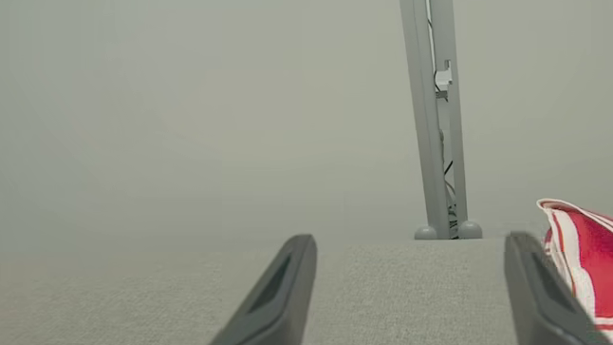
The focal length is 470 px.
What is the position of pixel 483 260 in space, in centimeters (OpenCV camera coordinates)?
(15.8, 8.0, 40.4)

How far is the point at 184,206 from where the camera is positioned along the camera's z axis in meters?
0.91

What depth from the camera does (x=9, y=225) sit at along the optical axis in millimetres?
1077

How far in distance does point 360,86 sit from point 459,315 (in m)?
0.46

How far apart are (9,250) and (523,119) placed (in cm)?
105.0

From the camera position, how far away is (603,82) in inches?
23.74

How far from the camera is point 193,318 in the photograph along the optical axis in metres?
0.41

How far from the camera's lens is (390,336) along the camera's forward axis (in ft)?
1.07

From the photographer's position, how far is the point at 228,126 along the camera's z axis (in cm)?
82.3

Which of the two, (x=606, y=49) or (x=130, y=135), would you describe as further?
(x=130, y=135)

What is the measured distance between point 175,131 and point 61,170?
10.30 inches

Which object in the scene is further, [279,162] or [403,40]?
[279,162]

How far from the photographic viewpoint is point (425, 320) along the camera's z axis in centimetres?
33.5

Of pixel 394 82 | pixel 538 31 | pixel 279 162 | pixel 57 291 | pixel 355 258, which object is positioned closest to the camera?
pixel 355 258

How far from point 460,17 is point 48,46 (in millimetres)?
678

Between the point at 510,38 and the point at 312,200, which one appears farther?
the point at 312,200

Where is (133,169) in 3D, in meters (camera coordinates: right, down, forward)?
(-0.301, -0.005, 0.916)

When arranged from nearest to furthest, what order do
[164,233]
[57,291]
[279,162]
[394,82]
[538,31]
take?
[57,291] → [538,31] → [394,82] → [279,162] → [164,233]

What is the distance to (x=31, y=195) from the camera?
1.02 metres

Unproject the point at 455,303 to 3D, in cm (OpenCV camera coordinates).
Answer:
(11.3, 10.0, 34.6)

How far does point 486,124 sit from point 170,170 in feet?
1.80

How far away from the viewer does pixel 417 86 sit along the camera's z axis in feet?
2.29

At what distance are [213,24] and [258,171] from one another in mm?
245
